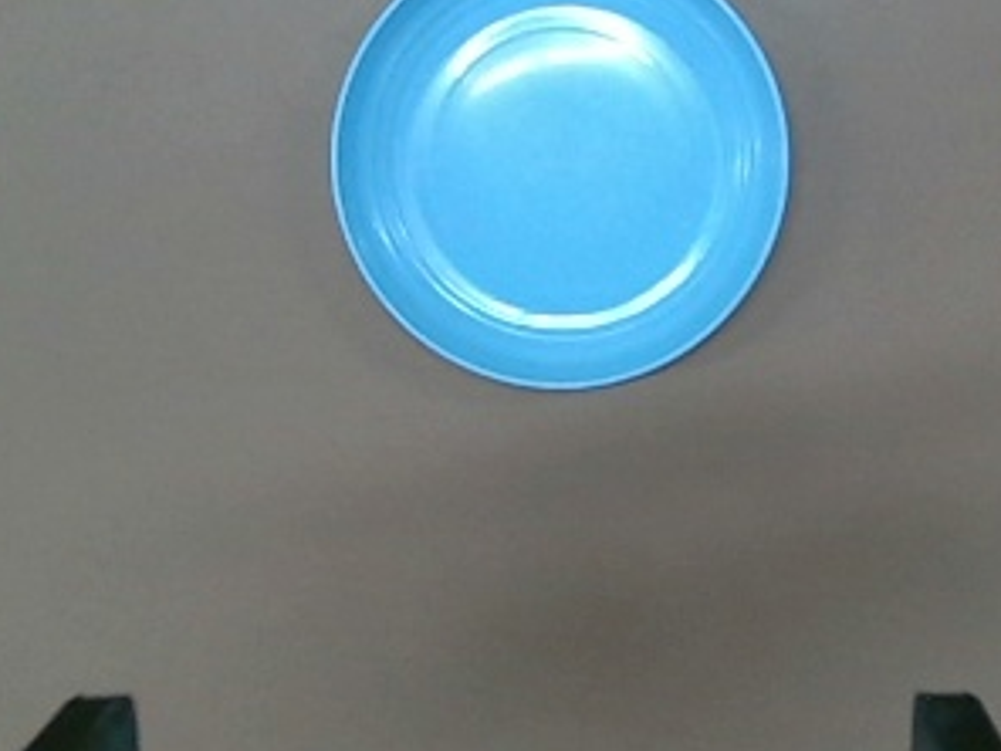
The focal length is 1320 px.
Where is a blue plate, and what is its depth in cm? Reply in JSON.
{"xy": [559, 164], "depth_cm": 58.3}
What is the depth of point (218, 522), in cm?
60.9
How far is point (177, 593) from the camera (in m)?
0.613
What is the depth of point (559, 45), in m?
0.579
